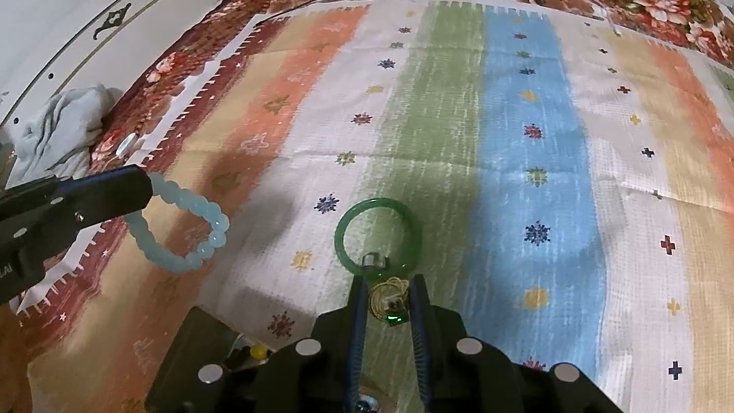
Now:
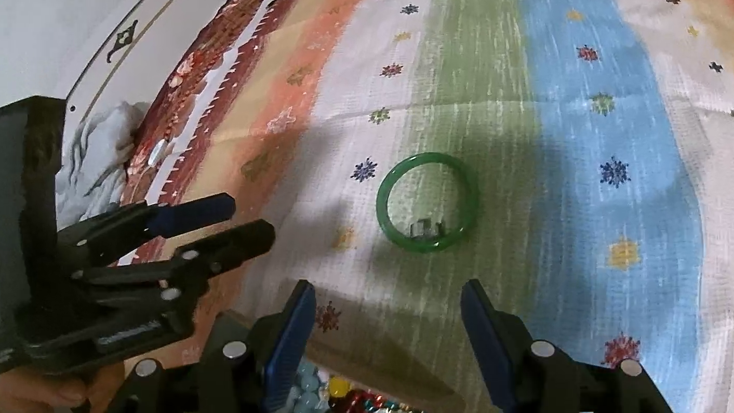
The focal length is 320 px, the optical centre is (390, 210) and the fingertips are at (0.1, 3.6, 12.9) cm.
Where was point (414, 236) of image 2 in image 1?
[364, 265]
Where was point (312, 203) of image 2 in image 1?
[275, 226]
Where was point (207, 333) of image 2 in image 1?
[175, 328]
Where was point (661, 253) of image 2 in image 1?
[568, 300]
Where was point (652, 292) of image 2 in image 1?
[558, 329]
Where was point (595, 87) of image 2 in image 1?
[533, 162]
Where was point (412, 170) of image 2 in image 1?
[368, 210]
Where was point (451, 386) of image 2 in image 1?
[385, 392]
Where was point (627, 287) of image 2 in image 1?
[536, 324]
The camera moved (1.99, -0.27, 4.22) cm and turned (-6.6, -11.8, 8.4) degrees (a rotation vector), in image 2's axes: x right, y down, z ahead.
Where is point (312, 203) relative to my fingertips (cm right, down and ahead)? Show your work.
Same point in image 1: (275, 226)
Lens distortion: too large to triangulate
Depth by eye ~ 26.4 cm
Right of the camera = (x - centre x) * depth / focal length = (312 - 390) * 26.4 / 320 = -6.4 cm
Down from the camera = (y - centre y) * depth / focal length = (203 - 210) * 26.4 / 320 = -0.6 cm
From the fingertips = (right, down, depth) - fingertips = (-6.4, -0.6, 26.4) - (0.1, 3.6, 12.9) = (-6.5, -4.2, 13.5) cm
Is that point where the fingertips would close? no
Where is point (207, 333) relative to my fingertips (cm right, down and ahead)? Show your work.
Same point in image 1: (175, 328)
Lens distortion: too large to triangulate
Depth by eye ~ 24.1 cm
Right of the camera ~ -16.6 cm
Down from the camera ~ 11.3 cm
From the fingertips = (right, down, depth) - fingertips = (-16.6, 11.3, 24.1) - (0.1, 3.6, 12.9) = (-16.7, 7.7, 11.2) cm
Is that point where the fingertips would close? no
